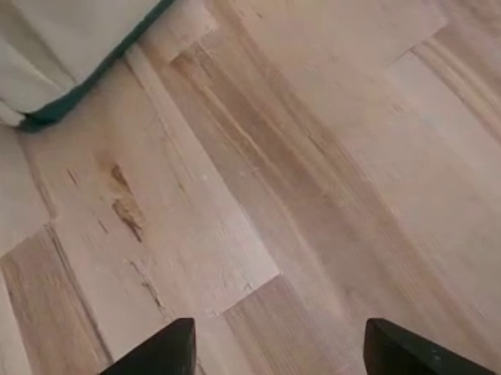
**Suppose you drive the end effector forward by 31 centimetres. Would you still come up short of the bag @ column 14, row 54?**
no

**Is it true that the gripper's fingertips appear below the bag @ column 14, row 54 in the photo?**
yes

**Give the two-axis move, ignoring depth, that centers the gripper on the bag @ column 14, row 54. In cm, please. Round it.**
left: 13, then up: 7

